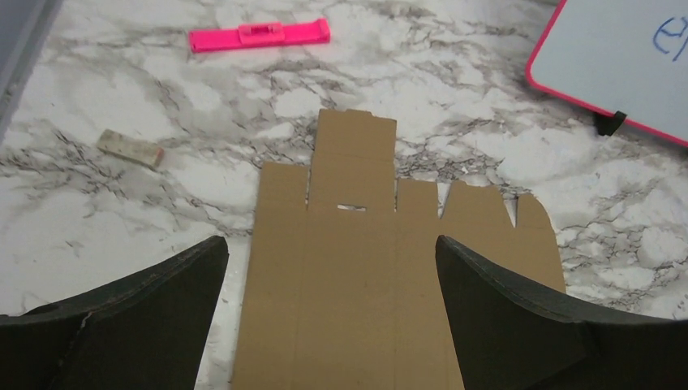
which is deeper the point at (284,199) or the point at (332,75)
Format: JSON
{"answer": "point at (332,75)"}

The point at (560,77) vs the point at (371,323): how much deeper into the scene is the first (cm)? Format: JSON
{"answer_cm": 10.7}

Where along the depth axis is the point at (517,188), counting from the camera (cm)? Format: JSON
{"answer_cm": 40.9}

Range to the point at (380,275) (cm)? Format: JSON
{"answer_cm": 34.2}

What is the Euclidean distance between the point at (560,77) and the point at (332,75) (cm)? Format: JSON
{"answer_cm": 28.3}

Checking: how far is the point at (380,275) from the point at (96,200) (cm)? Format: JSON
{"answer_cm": 27.1}

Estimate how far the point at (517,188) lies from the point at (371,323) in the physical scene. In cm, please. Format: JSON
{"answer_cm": 23.3}

